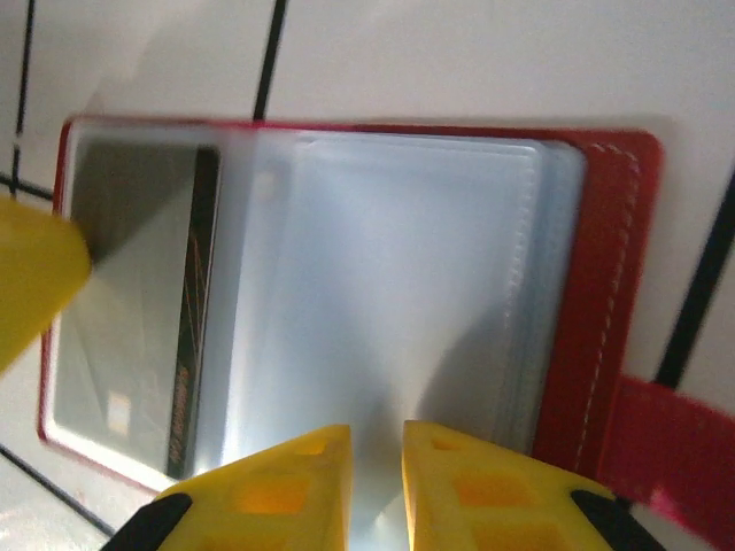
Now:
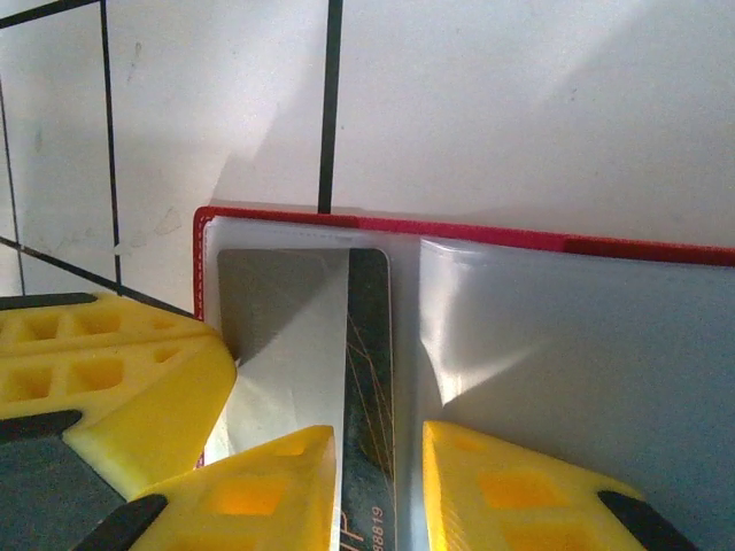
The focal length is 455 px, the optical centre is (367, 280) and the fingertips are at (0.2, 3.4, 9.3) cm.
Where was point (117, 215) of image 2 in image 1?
[25, 102]
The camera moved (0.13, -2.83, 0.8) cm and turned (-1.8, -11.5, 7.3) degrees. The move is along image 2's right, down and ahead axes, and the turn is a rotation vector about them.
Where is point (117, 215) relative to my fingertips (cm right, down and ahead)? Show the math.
Match in image 1: (25, 102)
Lens distortion: small
With the camera's turn undone = (25, 102) rotated by (1.8, 11.5, -7.3) degrees = (130, 143)
Disparity in y = 143 - 215 = -72 px
Pixels from centre = 143 - 280 = -137 px
Depth = (focal length * move down - pixels from centre * move ahead) / disparity = (455 * (-2.83) - (-137) * 0.8) / (-72) = (-1287.65 - (-109.6)) / (-72) = -1178.05 / (-72) = 16.4 cm
Right of the camera = (x - centre x) * depth / focal length = (117 - 367) * 16.4 / 455 = -9.0 cm
Down from the camera = (y - centre y) * depth / focal length = (215 - 280) * 16.4 / 455 = -2.3 cm
From the fingertips = (right, down, depth) - fingertips = (-9.0, -2.3, 16.4) - (0.2, 3.4, 9.3) = (-9.2, -5.7, 7.1) cm
If I closed now, would that point be between the fingertips? no
